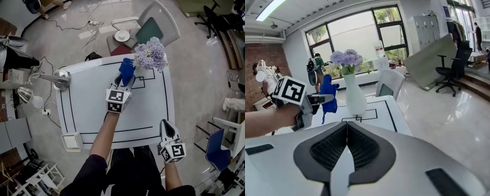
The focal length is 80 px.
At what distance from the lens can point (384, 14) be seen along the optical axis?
2.022 metres

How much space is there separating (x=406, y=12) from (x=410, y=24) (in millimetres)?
478

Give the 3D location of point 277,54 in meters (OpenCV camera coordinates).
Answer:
(-3.316, -1.537, 1.739)

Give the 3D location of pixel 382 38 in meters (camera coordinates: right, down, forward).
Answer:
(0.602, -1.976, 2.435)

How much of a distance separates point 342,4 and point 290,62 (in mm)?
2916

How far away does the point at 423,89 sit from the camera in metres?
1.931

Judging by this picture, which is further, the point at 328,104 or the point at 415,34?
the point at 415,34

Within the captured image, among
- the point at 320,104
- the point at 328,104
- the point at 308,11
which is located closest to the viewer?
the point at 320,104

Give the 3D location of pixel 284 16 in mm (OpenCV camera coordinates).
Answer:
(-2273, -2254, 895)

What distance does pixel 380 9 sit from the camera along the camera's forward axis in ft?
6.309

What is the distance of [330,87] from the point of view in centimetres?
30.1

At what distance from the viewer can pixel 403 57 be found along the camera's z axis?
2.799 meters

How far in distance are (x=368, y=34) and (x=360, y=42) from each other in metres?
0.382

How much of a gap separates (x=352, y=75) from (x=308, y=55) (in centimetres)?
316.6

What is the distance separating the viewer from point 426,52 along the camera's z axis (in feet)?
6.259

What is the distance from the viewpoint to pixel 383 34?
7.808 ft

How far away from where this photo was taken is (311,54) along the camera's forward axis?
243.1cm

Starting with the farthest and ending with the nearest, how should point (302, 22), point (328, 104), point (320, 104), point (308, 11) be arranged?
1. point (302, 22)
2. point (308, 11)
3. point (328, 104)
4. point (320, 104)

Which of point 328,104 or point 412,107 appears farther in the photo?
point 412,107

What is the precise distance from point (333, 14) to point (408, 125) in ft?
10.578

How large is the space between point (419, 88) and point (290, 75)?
4.524 m

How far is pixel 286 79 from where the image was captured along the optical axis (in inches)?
5.83

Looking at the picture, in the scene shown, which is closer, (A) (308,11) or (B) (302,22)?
(A) (308,11)
